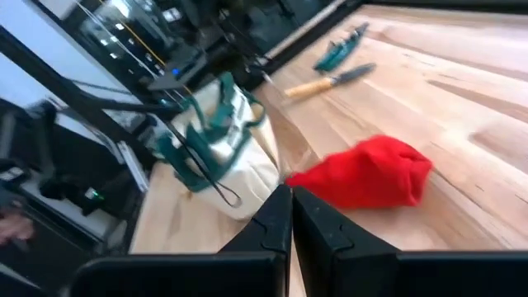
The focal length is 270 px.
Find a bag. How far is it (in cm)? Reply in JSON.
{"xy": [224, 127], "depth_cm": 31.1}
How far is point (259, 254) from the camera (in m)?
0.035
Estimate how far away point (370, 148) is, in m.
0.251
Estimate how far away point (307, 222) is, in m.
0.077
